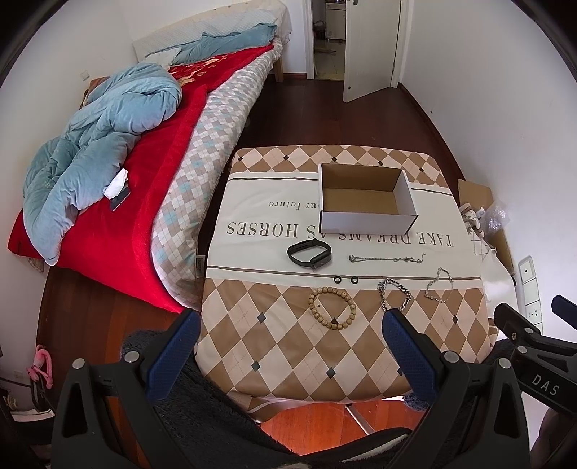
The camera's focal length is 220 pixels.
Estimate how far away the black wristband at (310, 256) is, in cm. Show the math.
Actual size ≈ 5.7 cm
Endpoints: (304, 240), (316, 269)
Size in pixels = √((316 - 304)² + (269 - 240)²) = 31 px
Depth = focal length · actual size / size in pixels = 220 · 5.7 / 31 = 40.5 cm
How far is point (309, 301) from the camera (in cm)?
36.0
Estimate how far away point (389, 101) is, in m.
1.53
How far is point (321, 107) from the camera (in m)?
1.47
